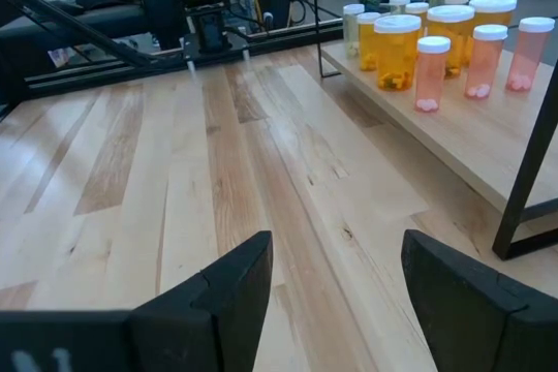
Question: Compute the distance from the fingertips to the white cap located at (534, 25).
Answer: 0.311 m

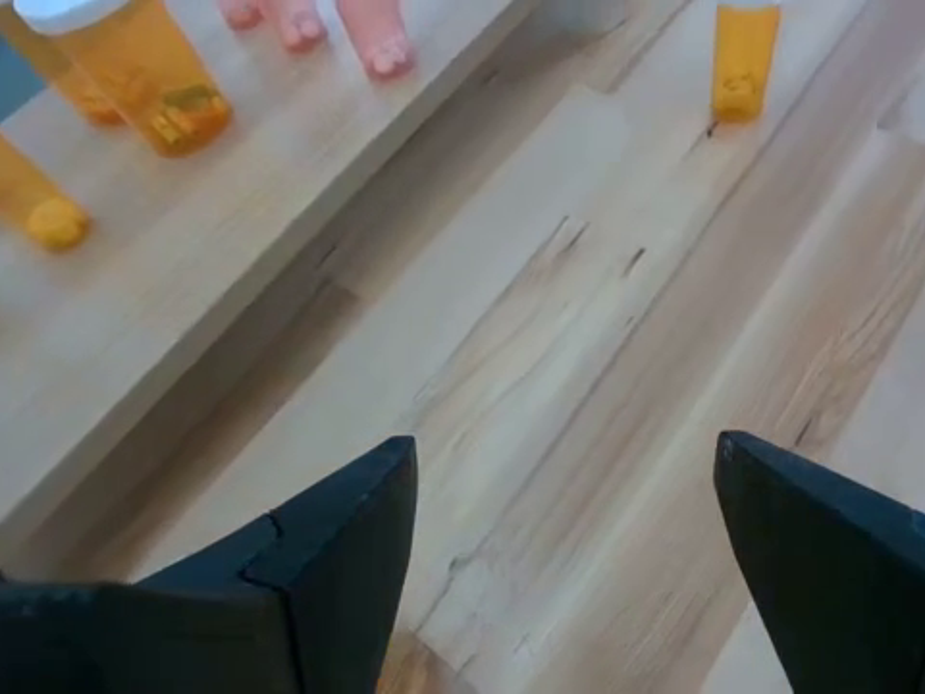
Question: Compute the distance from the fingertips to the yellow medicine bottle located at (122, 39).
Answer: 0.228 m

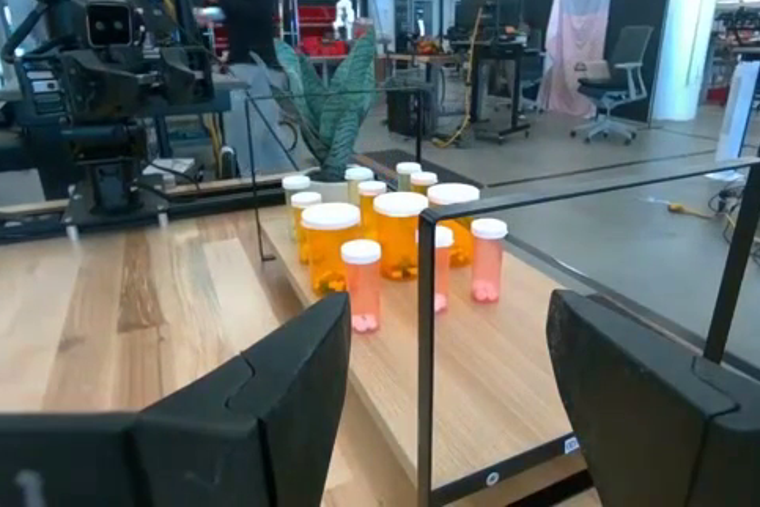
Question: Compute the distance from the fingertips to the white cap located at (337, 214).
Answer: 0.291 m

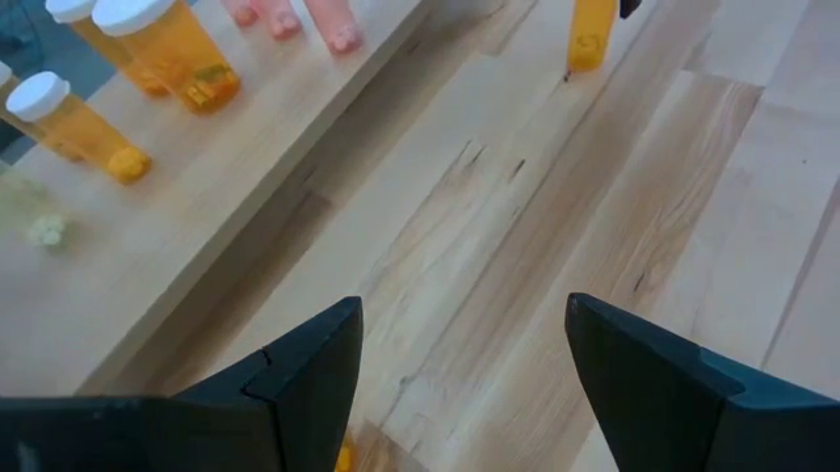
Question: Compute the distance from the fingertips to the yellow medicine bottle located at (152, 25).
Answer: 0.226 m

